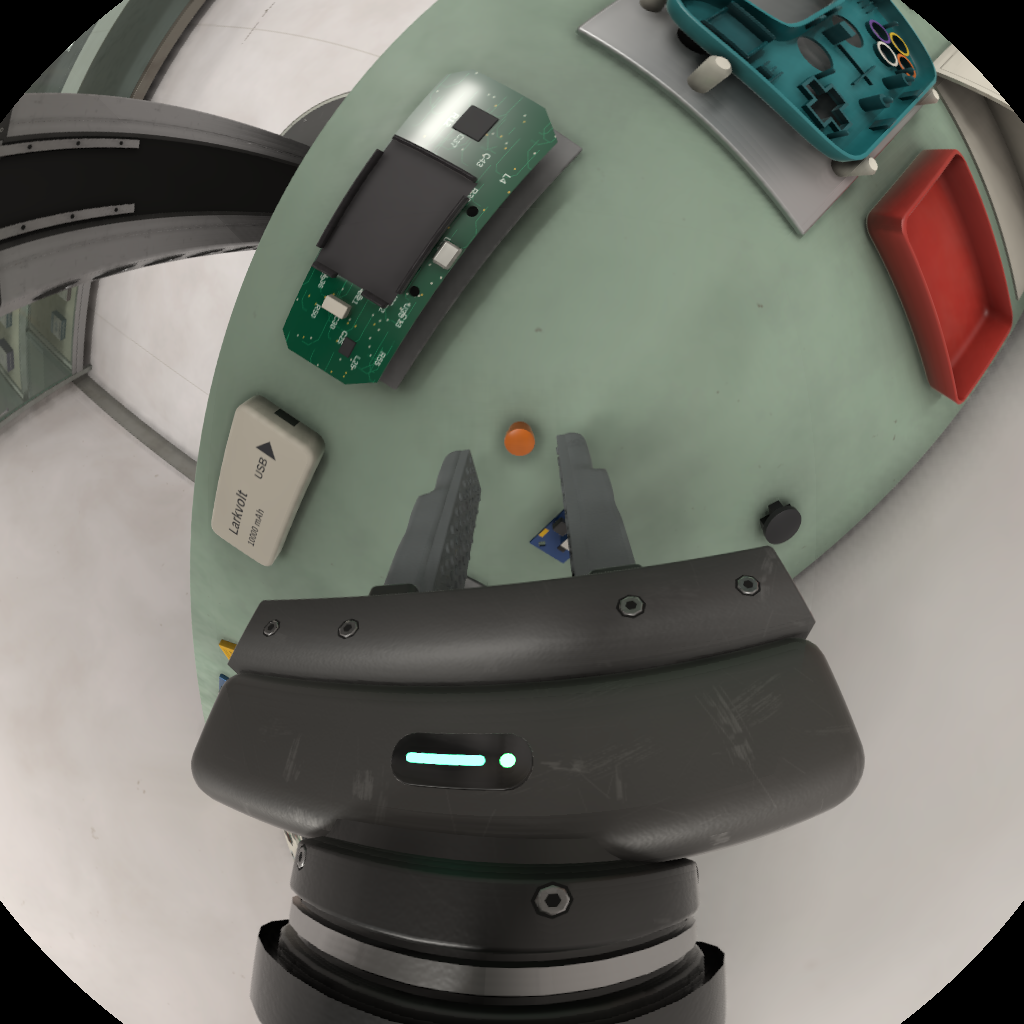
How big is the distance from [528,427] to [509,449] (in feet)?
0.05

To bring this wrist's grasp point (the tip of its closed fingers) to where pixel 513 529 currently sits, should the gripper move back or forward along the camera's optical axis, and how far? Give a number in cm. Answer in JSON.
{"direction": "forward", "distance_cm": 6.7}

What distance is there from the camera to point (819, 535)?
8.40 inches

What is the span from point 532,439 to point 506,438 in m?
0.01

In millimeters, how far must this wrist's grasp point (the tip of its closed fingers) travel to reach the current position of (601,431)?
54

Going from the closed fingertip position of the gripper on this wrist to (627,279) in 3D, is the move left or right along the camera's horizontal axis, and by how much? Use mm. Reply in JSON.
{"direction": "right", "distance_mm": 46}

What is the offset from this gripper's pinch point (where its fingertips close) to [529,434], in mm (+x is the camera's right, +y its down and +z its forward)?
(6, -15, 18)

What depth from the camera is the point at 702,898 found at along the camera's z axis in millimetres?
144

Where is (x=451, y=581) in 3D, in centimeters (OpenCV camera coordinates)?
(-1.7, 1.9, 10.4)

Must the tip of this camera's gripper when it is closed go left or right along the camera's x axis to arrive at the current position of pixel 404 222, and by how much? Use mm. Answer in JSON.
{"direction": "left", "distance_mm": 37}

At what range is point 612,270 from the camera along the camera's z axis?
0.445 ft

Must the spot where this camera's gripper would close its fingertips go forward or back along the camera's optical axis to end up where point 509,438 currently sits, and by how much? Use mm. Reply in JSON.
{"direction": "forward", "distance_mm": 19}

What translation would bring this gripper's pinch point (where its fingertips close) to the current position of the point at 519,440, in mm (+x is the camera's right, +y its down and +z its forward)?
(1, -13, 20)

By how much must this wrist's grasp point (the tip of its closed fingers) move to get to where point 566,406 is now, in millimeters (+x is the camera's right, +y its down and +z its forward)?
(23, -30, 22)

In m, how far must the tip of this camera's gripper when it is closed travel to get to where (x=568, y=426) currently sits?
0.04

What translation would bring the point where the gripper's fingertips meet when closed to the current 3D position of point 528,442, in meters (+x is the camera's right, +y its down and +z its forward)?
(0.005, -0.012, 0.020)

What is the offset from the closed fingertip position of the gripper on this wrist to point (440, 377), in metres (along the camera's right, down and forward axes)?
(-0.035, -0.042, 0.016)

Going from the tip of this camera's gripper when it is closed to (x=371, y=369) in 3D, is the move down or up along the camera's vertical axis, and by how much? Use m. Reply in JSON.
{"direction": "up", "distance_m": 0.034}

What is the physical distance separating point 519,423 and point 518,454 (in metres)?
0.01

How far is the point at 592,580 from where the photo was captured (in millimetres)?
65
